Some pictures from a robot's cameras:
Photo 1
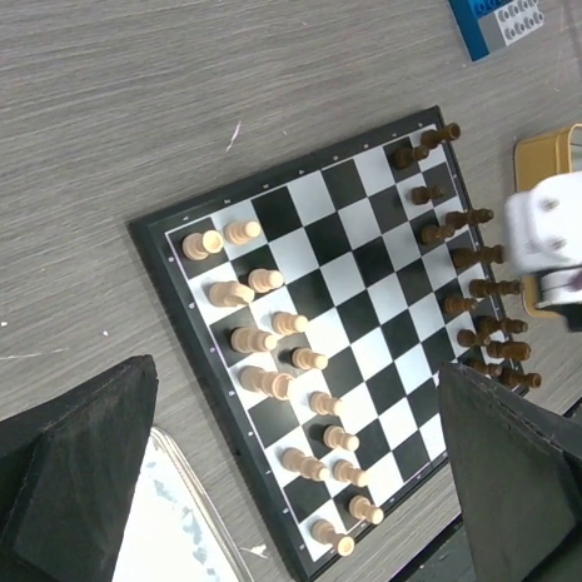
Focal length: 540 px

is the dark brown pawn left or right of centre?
right
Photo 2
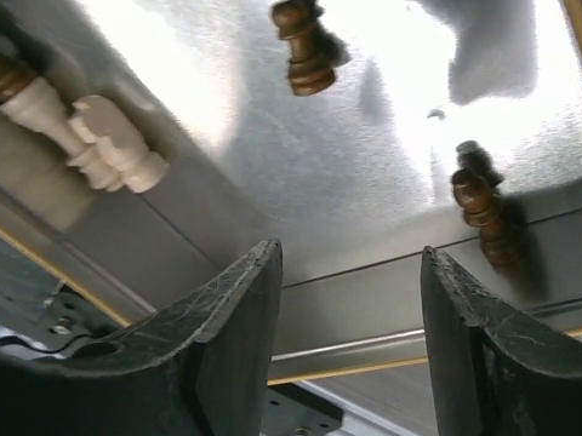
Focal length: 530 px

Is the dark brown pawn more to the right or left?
left
